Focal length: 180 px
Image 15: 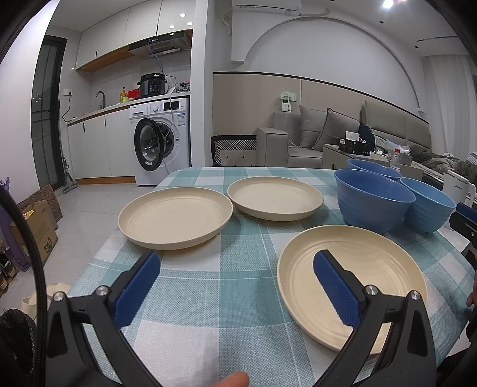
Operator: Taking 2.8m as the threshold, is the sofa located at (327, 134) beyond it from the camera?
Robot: No.
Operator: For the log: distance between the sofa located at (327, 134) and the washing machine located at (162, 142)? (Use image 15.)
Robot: 1.48m.
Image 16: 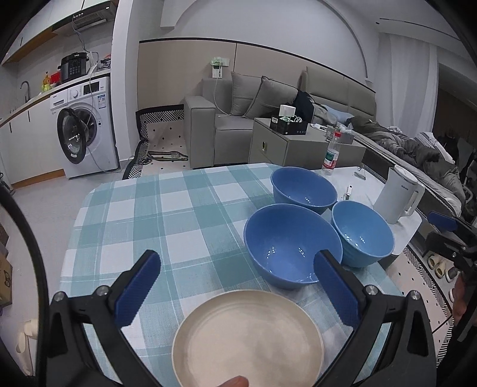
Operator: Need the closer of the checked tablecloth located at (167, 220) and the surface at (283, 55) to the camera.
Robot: The checked tablecloth located at (167, 220).
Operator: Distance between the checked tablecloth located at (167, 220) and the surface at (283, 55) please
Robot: 2.29m.
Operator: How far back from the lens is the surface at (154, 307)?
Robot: 0.23m.
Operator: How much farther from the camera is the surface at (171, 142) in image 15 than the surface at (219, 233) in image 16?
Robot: 1.16m.
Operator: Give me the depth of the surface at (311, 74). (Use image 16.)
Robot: 1.79m.
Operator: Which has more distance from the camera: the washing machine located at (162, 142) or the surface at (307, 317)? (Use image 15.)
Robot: The washing machine located at (162, 142).
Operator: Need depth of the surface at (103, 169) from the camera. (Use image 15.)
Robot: 1.76m.
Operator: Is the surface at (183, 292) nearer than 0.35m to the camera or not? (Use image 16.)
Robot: Yes.
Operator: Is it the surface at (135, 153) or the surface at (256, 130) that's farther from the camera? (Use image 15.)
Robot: The surface at (256, 130).
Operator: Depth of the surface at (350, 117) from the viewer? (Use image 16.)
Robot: 1.84m.
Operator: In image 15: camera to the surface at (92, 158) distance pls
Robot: 1.70m.
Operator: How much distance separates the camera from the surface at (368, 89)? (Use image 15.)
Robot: 1.70m.
